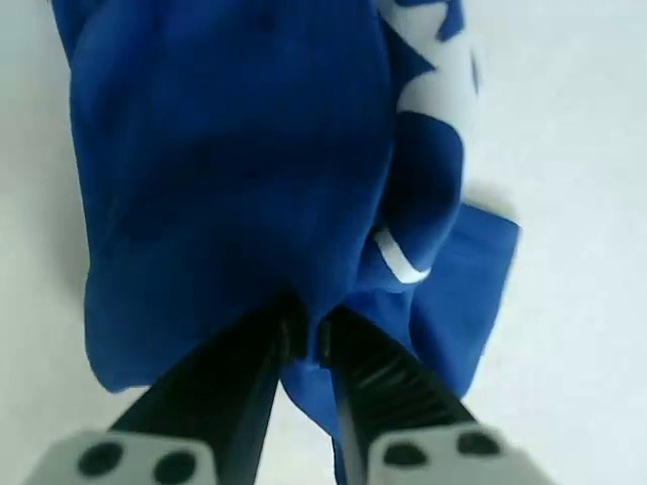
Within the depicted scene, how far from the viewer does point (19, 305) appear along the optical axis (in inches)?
7.03

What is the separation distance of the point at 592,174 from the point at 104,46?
176 millimetres

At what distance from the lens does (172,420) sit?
8.5cm

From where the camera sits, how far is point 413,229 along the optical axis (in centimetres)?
13.8

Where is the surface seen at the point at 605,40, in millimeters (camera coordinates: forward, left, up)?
(166, -99, 74)

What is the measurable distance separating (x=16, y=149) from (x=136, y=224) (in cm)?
6.0

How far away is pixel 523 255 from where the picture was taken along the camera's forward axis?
0.19m

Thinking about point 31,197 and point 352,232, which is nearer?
point 352,232

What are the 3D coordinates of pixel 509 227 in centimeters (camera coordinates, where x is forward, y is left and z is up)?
(17.9, -6.8, 0.6)

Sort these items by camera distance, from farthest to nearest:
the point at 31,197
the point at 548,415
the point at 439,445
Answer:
the point at 548,415
the point at 31,197
the point at 439,445

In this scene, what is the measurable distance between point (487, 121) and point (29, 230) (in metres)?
0.18

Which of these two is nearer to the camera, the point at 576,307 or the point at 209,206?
the point at 209,206

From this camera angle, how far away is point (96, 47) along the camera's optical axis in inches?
5.13

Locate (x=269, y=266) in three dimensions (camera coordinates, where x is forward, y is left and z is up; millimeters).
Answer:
(145, 21, -7)

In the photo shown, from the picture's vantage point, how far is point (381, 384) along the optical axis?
0.10 metres

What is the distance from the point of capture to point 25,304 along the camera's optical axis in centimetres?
17.9

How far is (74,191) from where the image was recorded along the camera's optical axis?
0.17 metres

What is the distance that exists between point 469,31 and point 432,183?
0.220 feet

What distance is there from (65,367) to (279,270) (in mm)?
110

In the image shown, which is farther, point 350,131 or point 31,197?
point 31,197

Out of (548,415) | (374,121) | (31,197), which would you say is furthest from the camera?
(548,415)

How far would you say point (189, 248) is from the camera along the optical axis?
14.6cm

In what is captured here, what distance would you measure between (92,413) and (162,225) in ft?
0.34
